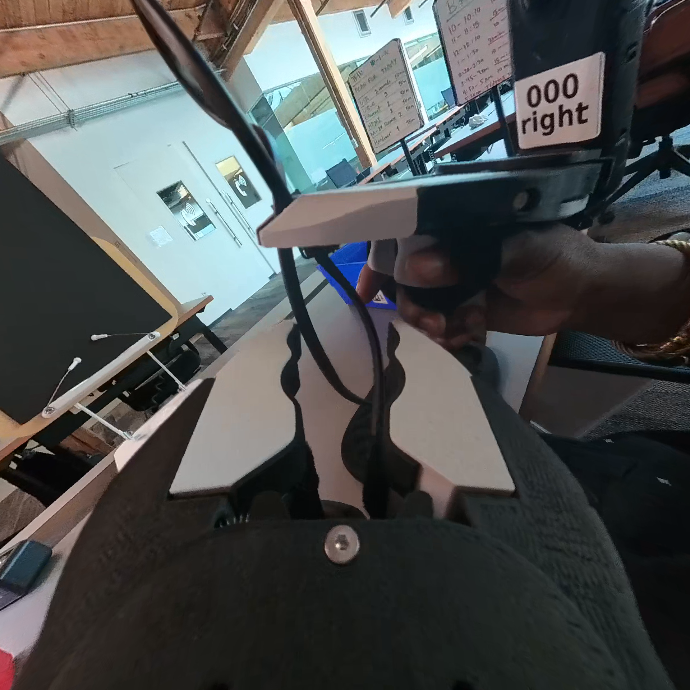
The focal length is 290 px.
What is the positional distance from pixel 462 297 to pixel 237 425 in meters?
0.11

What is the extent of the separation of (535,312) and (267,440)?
155 millimetres

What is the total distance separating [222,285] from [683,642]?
536.1cm

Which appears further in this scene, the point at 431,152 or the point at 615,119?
the point at 431,152

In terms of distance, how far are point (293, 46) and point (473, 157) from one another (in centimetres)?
547.2

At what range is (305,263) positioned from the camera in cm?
498.0

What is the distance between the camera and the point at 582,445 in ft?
0.88

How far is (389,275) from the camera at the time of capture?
0.15m

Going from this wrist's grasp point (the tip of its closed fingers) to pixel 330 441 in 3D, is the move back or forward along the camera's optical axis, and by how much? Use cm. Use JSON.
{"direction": "forward", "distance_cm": 18.8}

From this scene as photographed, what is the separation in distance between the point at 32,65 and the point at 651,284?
16.910ft

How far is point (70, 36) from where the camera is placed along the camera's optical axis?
3106 mm

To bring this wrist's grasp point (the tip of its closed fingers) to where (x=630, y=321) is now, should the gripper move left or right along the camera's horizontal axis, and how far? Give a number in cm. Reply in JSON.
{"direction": "right", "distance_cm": 15.4}

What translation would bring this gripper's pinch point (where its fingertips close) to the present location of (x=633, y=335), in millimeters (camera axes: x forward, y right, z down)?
(19, 162, 5)

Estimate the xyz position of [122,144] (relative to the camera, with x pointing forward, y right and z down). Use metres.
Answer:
(3.934, -3.031, -2.723)

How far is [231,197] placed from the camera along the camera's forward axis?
4953 millimetres

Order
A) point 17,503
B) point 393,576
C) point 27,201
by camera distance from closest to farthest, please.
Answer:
1. point 393,576
2. point 27,201
3. point 17,503

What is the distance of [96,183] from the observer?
3.78 m

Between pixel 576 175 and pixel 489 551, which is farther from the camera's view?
pixel 576 175

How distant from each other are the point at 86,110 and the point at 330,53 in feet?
10.09

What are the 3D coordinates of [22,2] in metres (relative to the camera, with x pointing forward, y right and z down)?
(2.668, -2.976, -3.155)

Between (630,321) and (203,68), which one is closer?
(203,68)

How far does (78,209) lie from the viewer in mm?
3789

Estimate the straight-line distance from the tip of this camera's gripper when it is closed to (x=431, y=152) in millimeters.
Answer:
4650

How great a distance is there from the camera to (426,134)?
11.568 ft

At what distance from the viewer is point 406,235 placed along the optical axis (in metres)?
0.10

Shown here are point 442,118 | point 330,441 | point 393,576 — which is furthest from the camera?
point 442,118

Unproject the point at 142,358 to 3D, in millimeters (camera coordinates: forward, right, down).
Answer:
(1682, -1179, 76)
